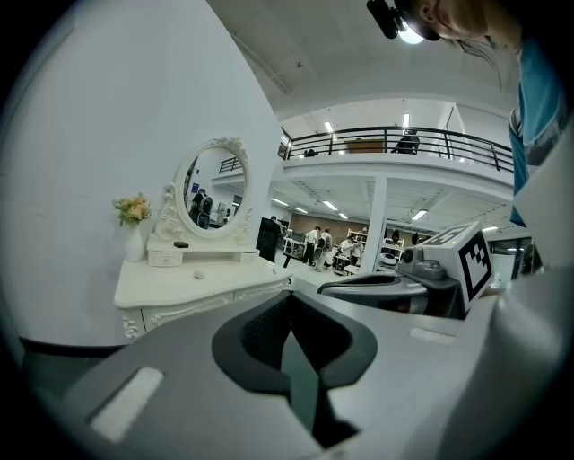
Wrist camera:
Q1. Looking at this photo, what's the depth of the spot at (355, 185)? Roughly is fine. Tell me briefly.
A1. Depth: 3.1 metres.

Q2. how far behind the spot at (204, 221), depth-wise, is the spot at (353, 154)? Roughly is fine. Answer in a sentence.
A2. It's 1.6 metres farther away.

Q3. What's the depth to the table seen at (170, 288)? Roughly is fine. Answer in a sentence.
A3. The camera is 0.4 metres from the table seen at (170, 288).

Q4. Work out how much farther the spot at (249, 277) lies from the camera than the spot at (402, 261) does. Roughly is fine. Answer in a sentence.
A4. I'd say 0.6 metres.

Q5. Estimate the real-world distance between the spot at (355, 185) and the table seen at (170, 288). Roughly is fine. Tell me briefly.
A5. Just about 3.7 metres.

